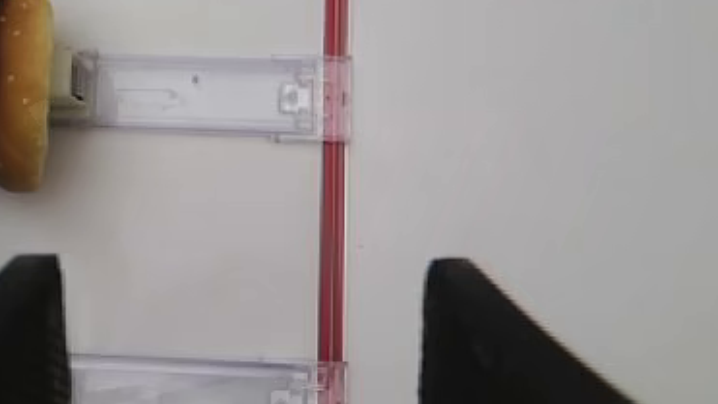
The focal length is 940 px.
**Question:** How far is the red strip laterally from where the fingertips are? I need it in cm. Answer in JSON. Positive means right.
**Answer:** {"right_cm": 3.9}

**Question:** Teleop check — nudging the hand 19cm forward, would it still be short of the red strip? Answer in JSON.
**Answer:** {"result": true}

